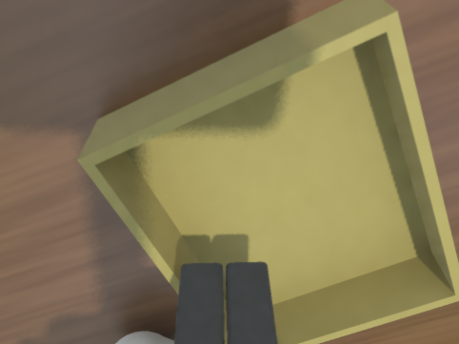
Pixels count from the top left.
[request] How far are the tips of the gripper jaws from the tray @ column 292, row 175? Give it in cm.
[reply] Roughly 3.8 centimeters
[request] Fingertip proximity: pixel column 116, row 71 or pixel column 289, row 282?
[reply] Pixel column 289, row 282
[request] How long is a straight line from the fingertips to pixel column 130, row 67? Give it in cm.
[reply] Roughly 6.4 centimeters
